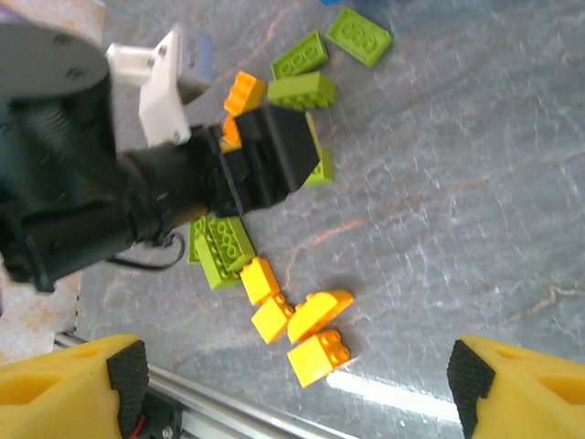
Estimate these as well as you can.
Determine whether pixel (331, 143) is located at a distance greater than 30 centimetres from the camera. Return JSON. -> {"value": true}
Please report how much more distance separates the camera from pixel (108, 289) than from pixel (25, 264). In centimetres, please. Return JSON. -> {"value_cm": 42}
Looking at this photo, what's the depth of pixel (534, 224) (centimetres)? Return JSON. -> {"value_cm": 25}
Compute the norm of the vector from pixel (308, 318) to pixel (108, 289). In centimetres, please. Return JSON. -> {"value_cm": 43}
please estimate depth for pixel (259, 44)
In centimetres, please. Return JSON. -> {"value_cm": 43}
